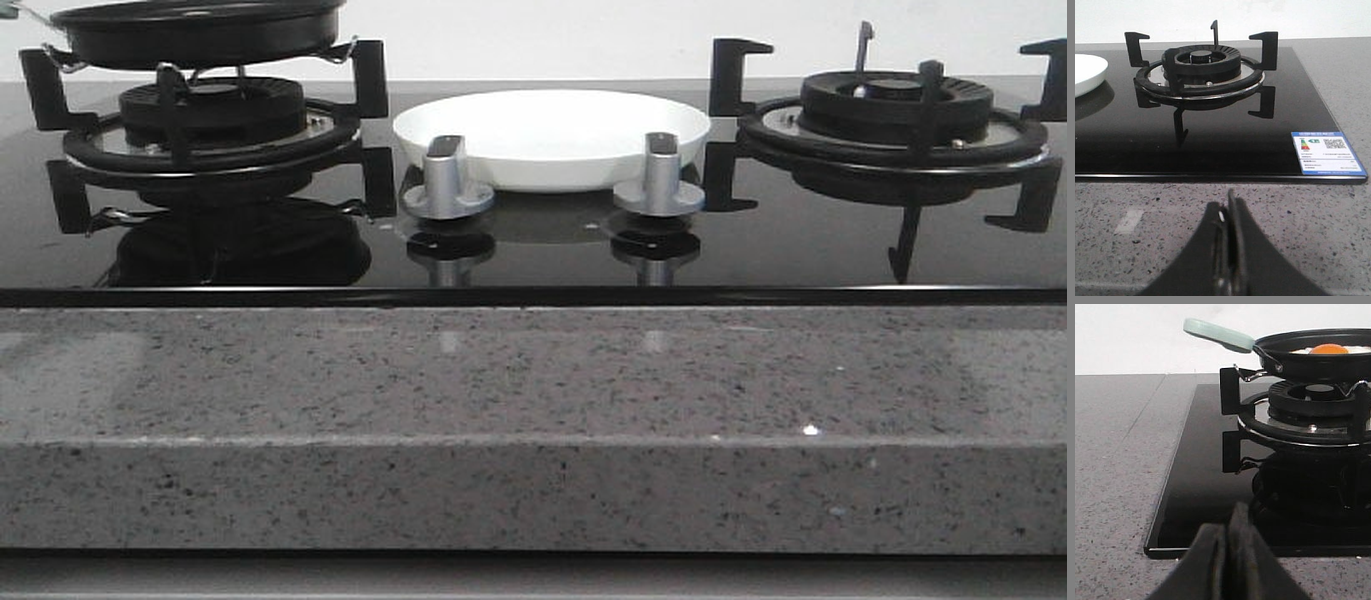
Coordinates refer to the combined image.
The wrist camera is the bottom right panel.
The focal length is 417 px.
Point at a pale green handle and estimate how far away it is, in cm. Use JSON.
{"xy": [1217, 333], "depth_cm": 34.9}
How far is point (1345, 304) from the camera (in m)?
0.672
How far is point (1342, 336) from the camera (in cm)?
48.7
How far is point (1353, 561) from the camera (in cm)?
24.4
